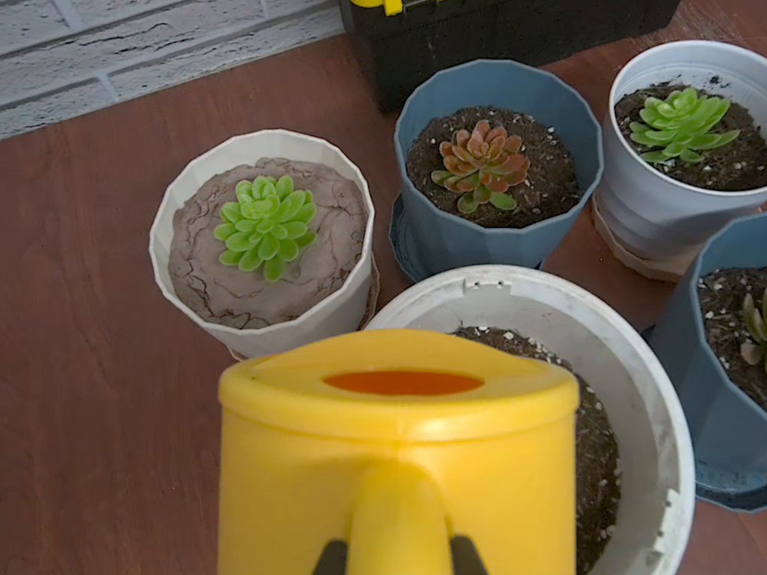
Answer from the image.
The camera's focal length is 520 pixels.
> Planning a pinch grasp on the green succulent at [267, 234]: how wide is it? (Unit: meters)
0.060 meters
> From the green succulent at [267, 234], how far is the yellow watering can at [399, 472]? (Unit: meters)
0.261 meters
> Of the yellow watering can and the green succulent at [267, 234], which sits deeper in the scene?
the green succulent
